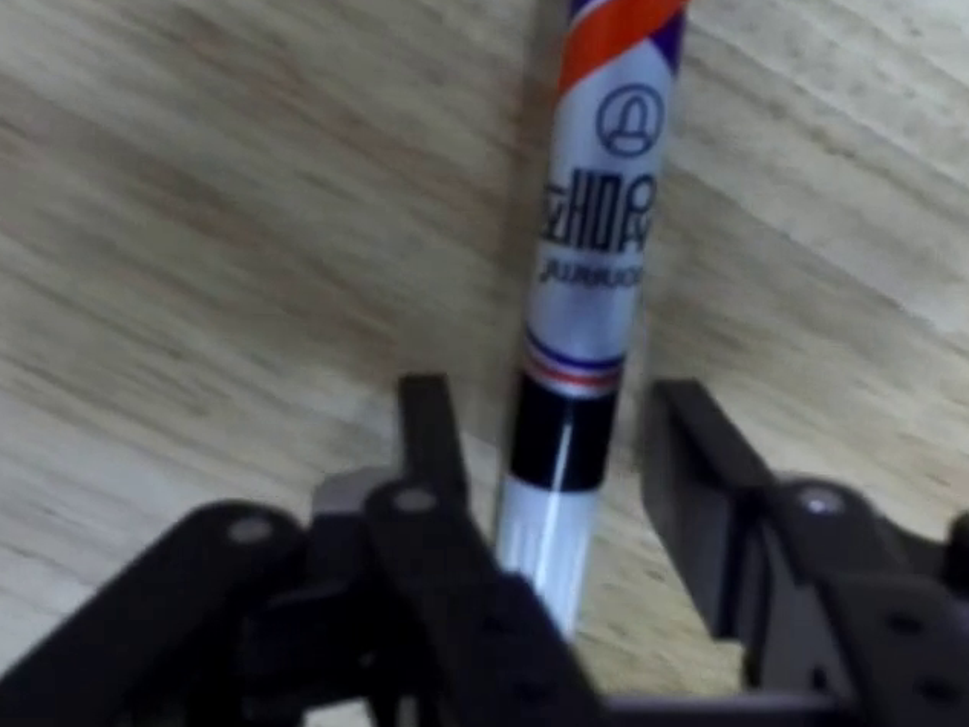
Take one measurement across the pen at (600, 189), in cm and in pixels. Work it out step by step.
Actual size ~ 1.4 cm
Edges: (546, 180), (653, 199)
Size in the image = sqrt((653 - 546)**2 + (199 - 180)**2) = 109 px
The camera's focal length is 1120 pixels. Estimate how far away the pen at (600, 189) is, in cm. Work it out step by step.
Depth = focal length * actual size / size in the image = 1120 * 1.4 / 109 = 14.4 cm
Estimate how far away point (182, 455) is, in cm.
17.2
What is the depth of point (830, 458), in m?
0.18
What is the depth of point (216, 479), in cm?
17.4
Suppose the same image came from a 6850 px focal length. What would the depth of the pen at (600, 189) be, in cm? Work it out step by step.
Depth = focal length * actual size / size in the image = 6850 * 1.4 / 109 = 88.0 cm
